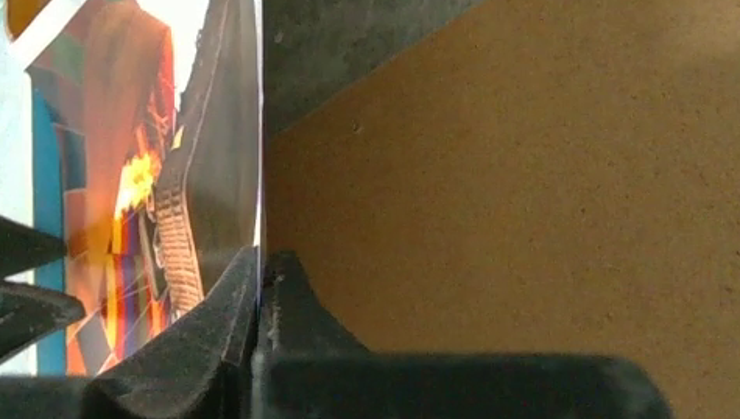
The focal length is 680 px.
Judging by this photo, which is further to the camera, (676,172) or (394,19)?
(394,19)

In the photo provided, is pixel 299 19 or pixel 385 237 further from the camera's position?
pixel 299 19

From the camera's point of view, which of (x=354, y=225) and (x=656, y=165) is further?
(x=354, y=225)

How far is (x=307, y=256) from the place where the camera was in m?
0.227

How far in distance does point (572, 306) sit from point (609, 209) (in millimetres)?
23

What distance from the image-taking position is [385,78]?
7.71 inches

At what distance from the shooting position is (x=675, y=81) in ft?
0.443

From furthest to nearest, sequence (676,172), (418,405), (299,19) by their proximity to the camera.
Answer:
1. (299,19)
2. (676,172)
3. (418,405)

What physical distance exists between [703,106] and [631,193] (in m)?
0.021

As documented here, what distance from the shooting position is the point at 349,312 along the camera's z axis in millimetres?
210

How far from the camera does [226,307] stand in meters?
0.104

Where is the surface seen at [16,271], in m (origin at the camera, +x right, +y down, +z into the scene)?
(-0.237, 0.042, 0.430)

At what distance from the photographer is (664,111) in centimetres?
13.7

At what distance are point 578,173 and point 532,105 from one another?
20 millimetres

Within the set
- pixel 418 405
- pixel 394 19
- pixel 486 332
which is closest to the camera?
pixel 418 405

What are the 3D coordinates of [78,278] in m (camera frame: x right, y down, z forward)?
(-0.183, 0.043, 0.408)

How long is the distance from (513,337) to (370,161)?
0.067 m

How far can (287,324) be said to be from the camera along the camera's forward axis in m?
0.097

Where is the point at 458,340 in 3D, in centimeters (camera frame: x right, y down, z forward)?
(2.2, 3.3, 17.7)

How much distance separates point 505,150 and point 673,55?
43 millimetres

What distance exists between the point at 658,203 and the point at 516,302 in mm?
41

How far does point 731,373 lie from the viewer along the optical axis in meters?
0.130

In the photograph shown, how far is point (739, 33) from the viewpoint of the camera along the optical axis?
126 millimetres
